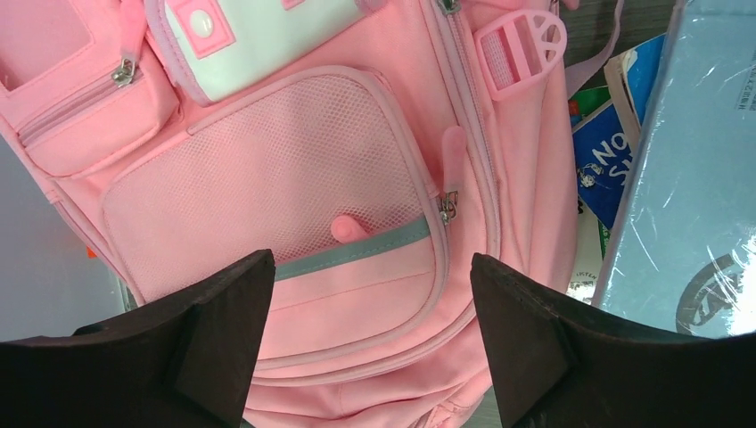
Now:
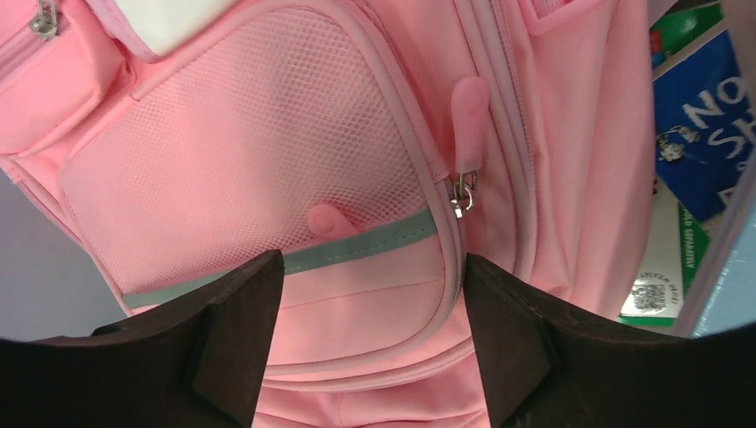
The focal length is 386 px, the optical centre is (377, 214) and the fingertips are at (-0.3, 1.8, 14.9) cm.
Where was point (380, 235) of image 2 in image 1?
[388, 238]
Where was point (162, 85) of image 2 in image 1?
[215, 123]
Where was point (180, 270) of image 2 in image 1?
[204, 276]
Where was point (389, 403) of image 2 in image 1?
[385, 386]
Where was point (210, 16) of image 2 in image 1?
[261, 75]
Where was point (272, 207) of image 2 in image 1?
[300, 219]
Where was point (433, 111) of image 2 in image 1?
[427, 149]
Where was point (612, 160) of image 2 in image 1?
[550, 186]
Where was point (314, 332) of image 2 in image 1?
[327, 322]
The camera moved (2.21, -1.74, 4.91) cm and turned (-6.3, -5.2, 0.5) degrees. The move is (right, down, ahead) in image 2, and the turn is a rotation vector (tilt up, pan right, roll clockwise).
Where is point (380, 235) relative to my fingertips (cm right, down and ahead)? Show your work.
Match in image 1: (388, 238)
Lens distortion: small
Corrected for the turn = (388, 238) rotated by (6.3, 5.2, -0.5) degrees = (423, 195)
Disparity in x = 423 − 380 = 43 px
Pixels from centre = 423 − 377 = 46 px
Depth = (focal length × move right − pixels from centre × move ahead) / disparity = (386 × 2.21 − 46 × 4.91) / 43 = (853.06 − 225.86) / 43 = 627.2 / 43 = 14.6 cm
Right of the camera = (x − centre x) × depth / focal length = (380 − 377) × 14.6 / 386 = 0.1 cm
Down from the camera = (y − centre y) × depth / focal length = (235 − 214) × 14.6 / 386 = 0.8 cm
From the fingertips = (right, down, depth) − fingertips = (0.1, 0.8, 14.6) − (-0.3, 1.8, 14.9) = (0.4, -1.0, -0.3) cm
Between the fingers? maybe
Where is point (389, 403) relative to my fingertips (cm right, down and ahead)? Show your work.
Match in image 1: (385, 386)
Lens distortion: small
Corrected for the turn = (385, 386) rotated by (6.3, 5.2, -0.5) degrees = (420, 338)
Disparity in y = 338 − 403 = -65 px
Pixels from centre = 338 − 214 = 124 px
Depth = (focal length × move down − pixels from centre × move ahead) / disparity = (386 × (-1.74) − 124 × 4.91) / (-65) = (-671.64 − 608.84) / (-65) = -1280.48 / (-65) = 19.7 cm
Right of the camera = (x − centre x) × depth / focal length = (389 − 377) × 19.7 / 386 = 0.6 cm
Down from the camera = (y − centre y) × depth / focal length = (403 − 214) × 19.7 / 386 = 9.6 cm
From the fingertips = (right, down, depth) − fingertips = (0.6, 9.6, 19.7) − (-0.3, 1.8, 14.9) = (0.9, 7.8, 4.8) cm
Between the fingers? no
